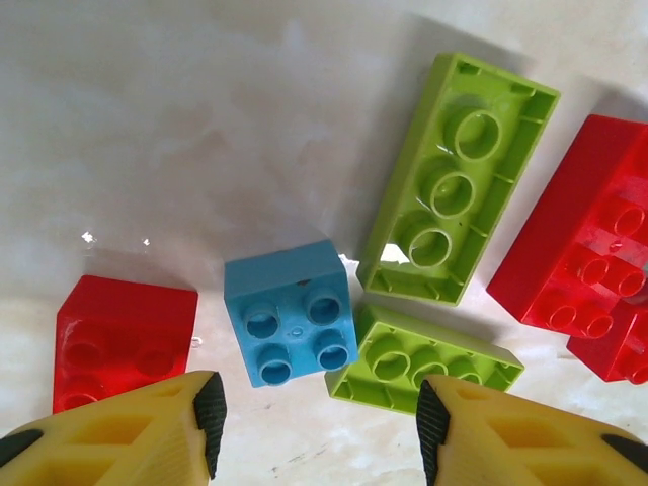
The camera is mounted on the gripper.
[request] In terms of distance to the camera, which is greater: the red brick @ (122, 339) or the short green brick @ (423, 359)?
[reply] the short green brick
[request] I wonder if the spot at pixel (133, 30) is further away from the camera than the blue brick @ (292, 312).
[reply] no
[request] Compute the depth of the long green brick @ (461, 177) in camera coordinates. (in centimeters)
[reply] 10.7 cm
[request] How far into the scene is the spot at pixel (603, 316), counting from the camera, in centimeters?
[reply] 12.2 cm
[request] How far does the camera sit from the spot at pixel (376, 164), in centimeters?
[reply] 11.1 cm
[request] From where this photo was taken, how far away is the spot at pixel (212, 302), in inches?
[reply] 4.7 in
